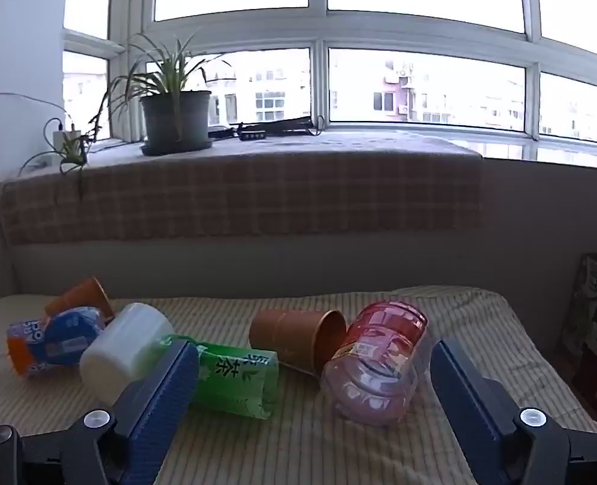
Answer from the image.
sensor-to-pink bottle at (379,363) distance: 25.9 cm
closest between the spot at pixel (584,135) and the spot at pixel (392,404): The spot at pixel (392,404)
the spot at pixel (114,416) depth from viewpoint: 7.2 cm
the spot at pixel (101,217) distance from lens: 57.8 cm
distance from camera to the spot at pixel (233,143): 73.2 cm
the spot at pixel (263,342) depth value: 35.4 cm
